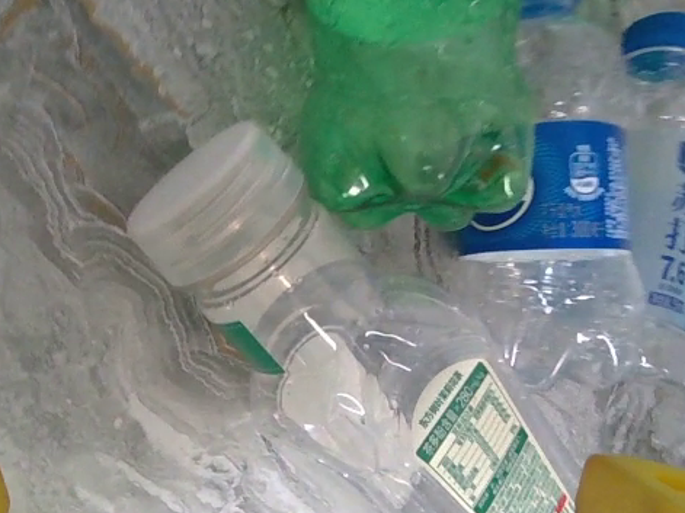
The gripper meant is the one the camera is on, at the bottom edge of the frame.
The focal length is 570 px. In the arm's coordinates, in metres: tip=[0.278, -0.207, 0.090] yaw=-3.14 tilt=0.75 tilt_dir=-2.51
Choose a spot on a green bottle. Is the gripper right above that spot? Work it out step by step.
Green bottle: pixel (418, 69)
Spot straight below the gripper: (122, 400)
Offset right in the picture ~ 0.053 m
Offset up in the picture ~ 0.083 m
Picture right, in the arm's axes = (cos(yaw), sin(yaw)) = (cos(-3.14), sin(-3.14)) = (-1.000, -0.002)
Picture up, in the arm's axes = (-sin(yaw), cos(yaw)) = (0.002, -1.000)
Move = offset right * picture right + offset up * picture up = 0.053 * (-1.000, -0.002) + 0.083 * (0.002, -1.000) = (-0.053, -0.083) m
Goal = tip + move = (0.278, -0.207) + (-0.053, -0.083) = (0.225, -0.290) m
Length of the move = sqrt((-0.053)**2 + (-0.083)**2) = 0.098 m
Lined up (within 0.02 m)? 0.098 >= 0.02, so no
